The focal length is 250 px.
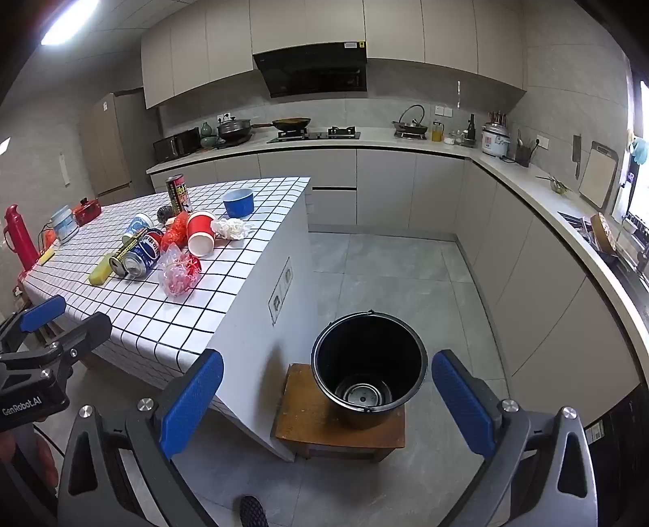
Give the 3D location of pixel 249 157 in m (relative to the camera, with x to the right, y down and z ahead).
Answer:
(-0.630, -0.977, 1.762)

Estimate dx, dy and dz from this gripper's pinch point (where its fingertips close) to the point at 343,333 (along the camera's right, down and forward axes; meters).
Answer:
(0.035, 0.089, 0.443)

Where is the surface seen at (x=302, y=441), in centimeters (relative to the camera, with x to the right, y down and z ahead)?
(-6.7, 43.0, 55.6)

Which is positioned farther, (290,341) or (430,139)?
(430,139)

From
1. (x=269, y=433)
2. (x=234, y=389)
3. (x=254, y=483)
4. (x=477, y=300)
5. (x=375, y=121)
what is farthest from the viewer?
(x=375, y=121)

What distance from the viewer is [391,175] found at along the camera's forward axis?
171.9 centimetres

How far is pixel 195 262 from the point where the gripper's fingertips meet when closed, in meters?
0.338

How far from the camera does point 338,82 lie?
5.391 ft

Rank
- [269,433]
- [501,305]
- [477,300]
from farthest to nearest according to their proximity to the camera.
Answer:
[477,300]
[501,305]
[269,433]

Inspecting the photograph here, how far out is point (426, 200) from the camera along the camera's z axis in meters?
1.798

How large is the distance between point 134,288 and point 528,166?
7.650ft

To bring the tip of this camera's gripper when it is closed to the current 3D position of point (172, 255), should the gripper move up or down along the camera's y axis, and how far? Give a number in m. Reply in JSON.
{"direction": "up", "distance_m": 0.076}

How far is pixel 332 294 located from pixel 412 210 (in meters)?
0.971

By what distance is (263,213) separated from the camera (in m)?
0.568

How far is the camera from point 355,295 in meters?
1.559

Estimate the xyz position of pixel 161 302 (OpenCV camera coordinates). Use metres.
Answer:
(-0.277, 0.039, 0.347)

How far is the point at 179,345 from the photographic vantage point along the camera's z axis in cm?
28.4

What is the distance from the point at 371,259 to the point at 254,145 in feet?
4.276

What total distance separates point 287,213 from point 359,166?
1373mm

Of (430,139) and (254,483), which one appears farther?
(430,139)

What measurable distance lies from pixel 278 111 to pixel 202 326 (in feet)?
7.634

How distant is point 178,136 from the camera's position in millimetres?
1821

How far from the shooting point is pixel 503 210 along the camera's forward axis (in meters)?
1.105

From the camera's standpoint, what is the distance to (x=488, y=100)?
1.477m

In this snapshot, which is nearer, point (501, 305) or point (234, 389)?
point (234, 389)

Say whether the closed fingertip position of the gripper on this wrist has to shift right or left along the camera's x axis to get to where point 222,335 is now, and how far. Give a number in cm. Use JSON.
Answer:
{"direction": "left", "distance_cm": 15.3}

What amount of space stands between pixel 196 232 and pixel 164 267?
0.331 feet
